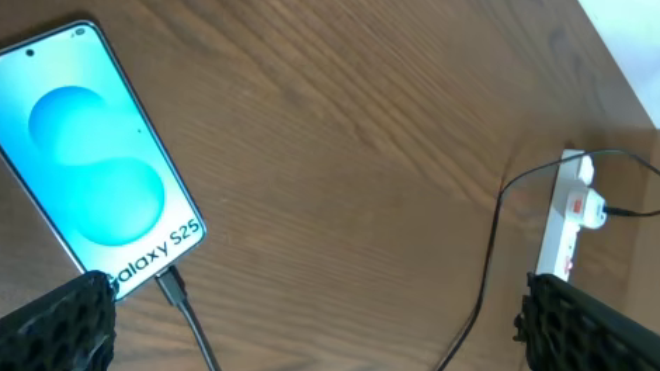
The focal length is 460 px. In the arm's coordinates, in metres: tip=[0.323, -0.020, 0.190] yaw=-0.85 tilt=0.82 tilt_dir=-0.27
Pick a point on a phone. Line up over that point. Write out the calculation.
Phone: at (47, 93)
Where the gripper would land: (72, 189)
Gap right in the image ≈ -0.011 m
Gap up in the image ≈ 0.050 m
Image right, in the arm's axes = (cos(yaw), sin(yaw)) = (cos(-0.85), sin(-0.85)) = (0.660, -0.751)
Image up, in the arm's axes = (-sin(yaw), cos(yaw)) = (0.751, 0.660)
Move = gap right × image right + gap up × image up = -0.011 × (0.660, -0.751) + 0.050 × (0.751, 0.660) = (0.030, 0.041) m
New position = tip + move = (0.323, -0.020) + (0.030, 0.041) = (0.353, 0.021) m
Length of the move = √(0.030² + 0.041²) = 0.051 m
Lined up before the move (within 0.02 m)? 0.051 ≥ 0.02, so no
